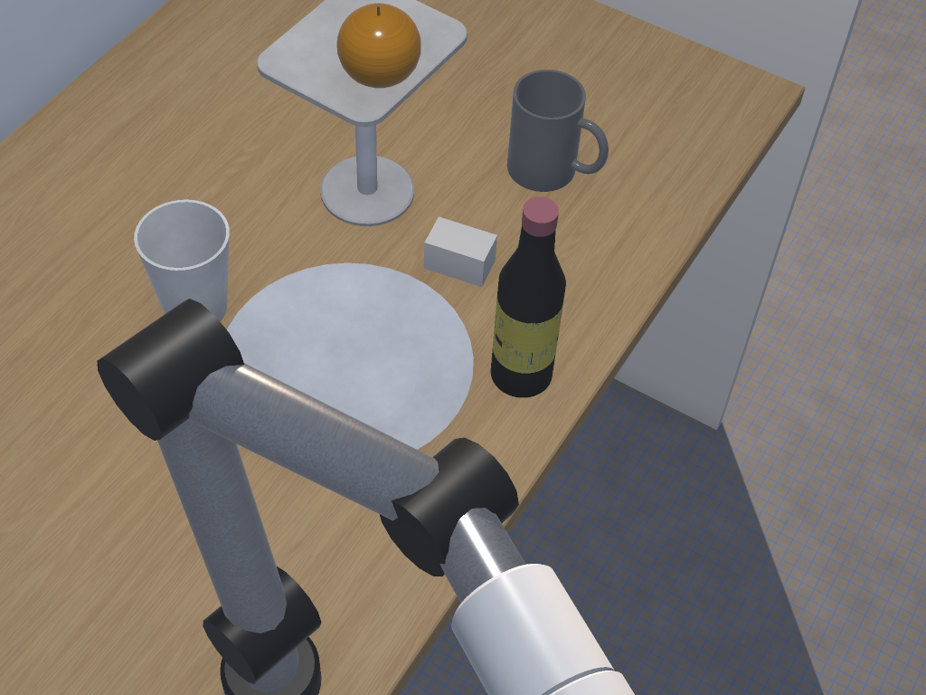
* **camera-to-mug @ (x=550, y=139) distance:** 4.7 feet
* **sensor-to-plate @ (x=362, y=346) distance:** 4.4 feet
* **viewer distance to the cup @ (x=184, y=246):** 4.4 feet
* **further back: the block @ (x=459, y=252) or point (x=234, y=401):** The block @ (x=459, y=252)
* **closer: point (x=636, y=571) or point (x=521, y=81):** Point (x=521, y=81)
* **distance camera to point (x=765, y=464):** 7.4 feet
